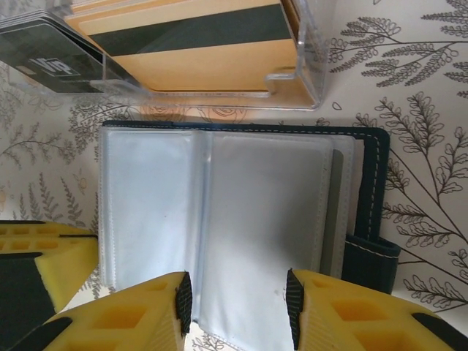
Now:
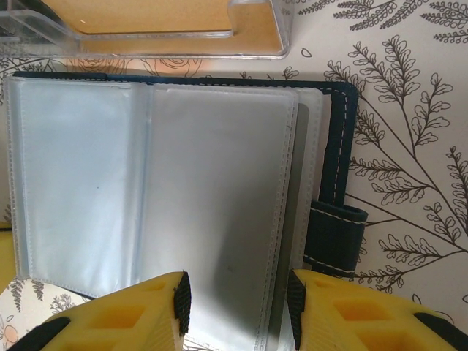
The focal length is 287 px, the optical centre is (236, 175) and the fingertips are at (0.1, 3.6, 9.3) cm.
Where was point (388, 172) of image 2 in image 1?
[413, 216]
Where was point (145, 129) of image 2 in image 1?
[203, 167]
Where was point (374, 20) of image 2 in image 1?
[399, 78]
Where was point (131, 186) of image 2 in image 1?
[191, 216]
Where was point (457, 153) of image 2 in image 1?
out of view
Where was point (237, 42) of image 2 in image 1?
[275, 99]
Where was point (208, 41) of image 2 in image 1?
[251, 98]
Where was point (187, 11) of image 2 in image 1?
[233, 78]
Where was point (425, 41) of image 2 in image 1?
[448, 97]
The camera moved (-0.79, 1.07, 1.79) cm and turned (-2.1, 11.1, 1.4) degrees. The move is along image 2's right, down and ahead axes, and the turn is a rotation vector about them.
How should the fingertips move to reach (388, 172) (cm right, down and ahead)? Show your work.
In image 1: (413, 216)
Lens distortion: small
Corrected for the turn = (413, 216) rotated by (2.1, -11.1, -1.4) degrees = (344, 199)
Shift in x = 344 - 388 = -44 px
Pixels from centre = 344 - 236 = 108 px
Depth = (focal length * move right - pixels from centre * move ahead) / shift = (287 * (-0.79) - 108 * 1.79) / (-44) = (-226.73 - 193.32) / (-44) = -420.05 / (-44) = 9.5 cm
Right of the camera = (x - centre x) * depth / focal length = (388 - 236) * 9.5 / 287 = 5.0 cm
Down from the camera = (y - centre y) * depth / focal length = (172 - 175) * 9.5 / 287 = -0.1 cm
From the fingertips = (right, down, depth) - fingertips = (5.0, -0.1, 9.5) - (0.1, 3.6, 9.3) = (4.9, -3.7, 0.2) cm
Would closing now pinch that exact spot? no
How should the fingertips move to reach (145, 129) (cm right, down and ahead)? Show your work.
In image 1: (203, 167)
Lens distortion: small
Corrected for the turn = (203, 167) rotated by (2.1, -11.1, -1.4) degrees = (144, 157)
Shift in y = 157 - 129 = 28 px
Pixels from centre = 157 - 175 = -18 px
Depth = (focal length * move down - pixels from centre * move ahead) / shift = (287 * 1.07 - (-18) * 1.79) / 28 = (307.09 - (-32.22)) / 28 = 339.31 / 28 = 12.1 cm
Right of the camera = (x - centre x) * depth / focal length = (145 - 236) * 12.1 / 287 = -3.8 cm
Down from the camera = (y - centre y) * depth / focal length = (129 - 175) * 12.1 / 287 = -1.9 cm
From the fingertips = (right, down, depth) - fingertips = (-3.8, -1.9, 12.1) - (0.1, 3.6, 9.3) = (-3.9, -5.5, 2.8) cm
Would closing now pinch that exact spot? no
